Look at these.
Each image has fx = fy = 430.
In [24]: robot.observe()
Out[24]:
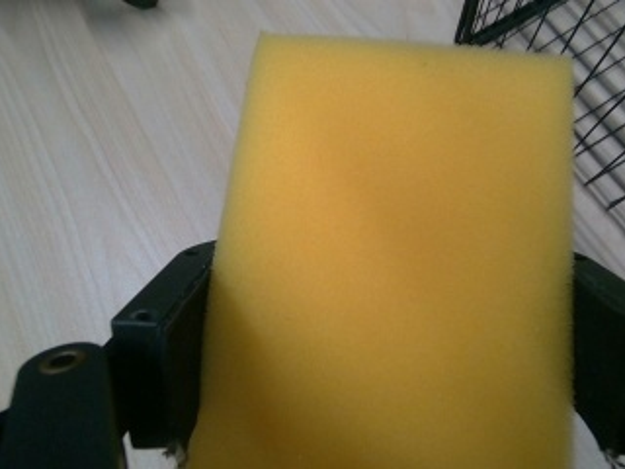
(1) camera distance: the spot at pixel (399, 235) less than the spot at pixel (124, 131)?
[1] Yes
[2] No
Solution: 1
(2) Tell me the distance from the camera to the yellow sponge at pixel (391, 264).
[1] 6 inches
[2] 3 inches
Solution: 2
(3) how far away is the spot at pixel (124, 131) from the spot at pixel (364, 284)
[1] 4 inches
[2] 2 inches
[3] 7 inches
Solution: 3
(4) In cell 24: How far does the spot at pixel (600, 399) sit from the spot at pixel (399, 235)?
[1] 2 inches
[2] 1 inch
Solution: 1
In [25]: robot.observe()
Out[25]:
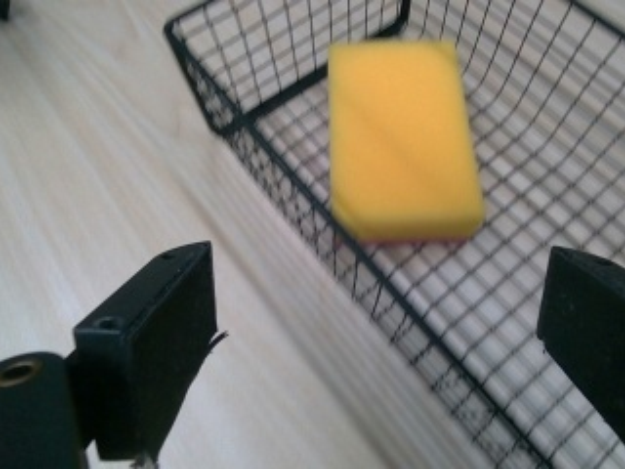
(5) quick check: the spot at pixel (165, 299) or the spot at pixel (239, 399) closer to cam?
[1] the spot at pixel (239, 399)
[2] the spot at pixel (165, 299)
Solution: 2
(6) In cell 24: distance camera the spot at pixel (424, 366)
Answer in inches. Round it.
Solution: 3 inches
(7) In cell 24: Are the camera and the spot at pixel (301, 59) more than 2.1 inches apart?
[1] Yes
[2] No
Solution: 1
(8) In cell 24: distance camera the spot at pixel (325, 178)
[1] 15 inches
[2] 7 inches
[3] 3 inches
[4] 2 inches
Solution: 3
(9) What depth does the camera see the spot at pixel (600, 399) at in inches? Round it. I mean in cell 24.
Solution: 3 inches
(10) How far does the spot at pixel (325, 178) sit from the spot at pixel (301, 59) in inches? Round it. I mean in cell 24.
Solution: 1 inch
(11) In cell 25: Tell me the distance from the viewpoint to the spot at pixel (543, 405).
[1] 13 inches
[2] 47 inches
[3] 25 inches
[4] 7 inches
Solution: 4
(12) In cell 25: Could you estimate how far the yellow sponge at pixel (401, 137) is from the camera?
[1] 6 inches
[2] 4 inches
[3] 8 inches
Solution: 3
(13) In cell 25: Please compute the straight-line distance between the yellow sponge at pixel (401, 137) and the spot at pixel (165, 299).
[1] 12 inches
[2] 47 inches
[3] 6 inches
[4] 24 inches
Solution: 3
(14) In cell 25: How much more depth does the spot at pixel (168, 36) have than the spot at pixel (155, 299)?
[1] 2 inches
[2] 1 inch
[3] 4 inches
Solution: 3
